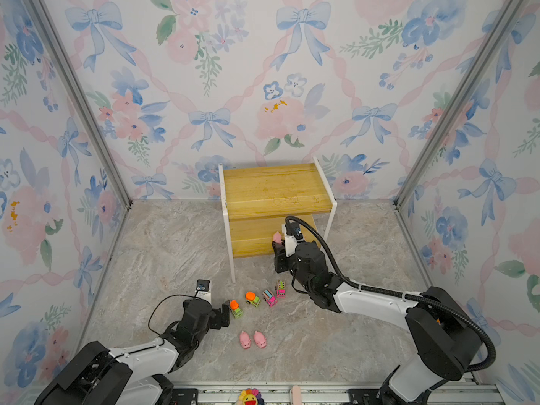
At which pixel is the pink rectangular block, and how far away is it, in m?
(296, 390), 0.750 m
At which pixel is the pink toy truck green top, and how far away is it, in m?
(281, 293), 0.938 m
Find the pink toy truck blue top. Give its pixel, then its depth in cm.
(268, 296), 92.2 cm
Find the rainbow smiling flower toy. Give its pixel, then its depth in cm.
(250, 402), 75.2 cm
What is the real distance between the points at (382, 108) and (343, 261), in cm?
53.5
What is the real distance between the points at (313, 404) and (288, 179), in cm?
62.1
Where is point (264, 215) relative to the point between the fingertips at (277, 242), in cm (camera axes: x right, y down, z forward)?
-4.9, -7.5, -14.4
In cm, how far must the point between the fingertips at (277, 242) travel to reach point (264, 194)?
17.2
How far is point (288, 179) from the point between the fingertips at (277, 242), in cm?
19.3
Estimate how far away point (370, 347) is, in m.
0.85
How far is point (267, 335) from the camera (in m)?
0.87
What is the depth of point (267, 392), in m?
0.79
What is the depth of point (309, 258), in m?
0.66
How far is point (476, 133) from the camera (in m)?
0.85
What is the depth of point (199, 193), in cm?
122.4
